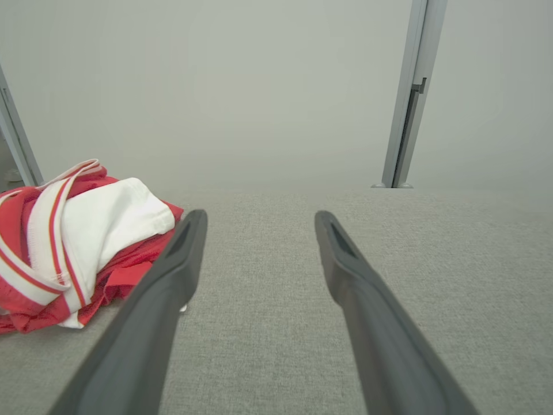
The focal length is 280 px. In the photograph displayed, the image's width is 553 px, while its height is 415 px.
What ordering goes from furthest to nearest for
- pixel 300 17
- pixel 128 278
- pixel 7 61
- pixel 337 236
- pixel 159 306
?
pixel 7 61, pixel 300 17, pixel 128 278, pixel 337 236, pixel 159 306

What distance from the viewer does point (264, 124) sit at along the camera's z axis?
0.70 m

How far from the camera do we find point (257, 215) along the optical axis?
0.39 metres

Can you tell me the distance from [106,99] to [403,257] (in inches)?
29.93

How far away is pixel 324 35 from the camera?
1.972 ft

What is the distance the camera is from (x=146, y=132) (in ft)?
2.39

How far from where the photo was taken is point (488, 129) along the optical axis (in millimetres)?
678

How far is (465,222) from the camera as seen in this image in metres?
0.36

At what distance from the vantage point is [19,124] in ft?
2.42

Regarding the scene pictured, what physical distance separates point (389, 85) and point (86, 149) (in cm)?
80.8

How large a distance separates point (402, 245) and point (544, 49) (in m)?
0.64

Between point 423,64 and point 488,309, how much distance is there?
0.57 m

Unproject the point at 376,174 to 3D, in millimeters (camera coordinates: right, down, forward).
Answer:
(265, -87, 757)

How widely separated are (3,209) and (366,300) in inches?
11.18

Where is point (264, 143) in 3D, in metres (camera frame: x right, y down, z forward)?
(-0.031, -0.165, 0.727)

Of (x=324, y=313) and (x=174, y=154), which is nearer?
(x=324, y=313)

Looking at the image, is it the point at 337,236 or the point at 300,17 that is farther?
the point at 300,17

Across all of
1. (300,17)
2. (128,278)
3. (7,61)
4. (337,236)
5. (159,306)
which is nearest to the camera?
(159,306)

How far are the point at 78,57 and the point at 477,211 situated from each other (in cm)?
87.3

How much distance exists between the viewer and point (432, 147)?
711 mm

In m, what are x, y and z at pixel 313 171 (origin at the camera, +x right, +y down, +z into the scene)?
(0.097, -0.097, 0.758)

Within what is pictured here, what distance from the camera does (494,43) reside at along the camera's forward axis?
58.8 cm

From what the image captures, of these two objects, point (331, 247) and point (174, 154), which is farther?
point (174, 154)
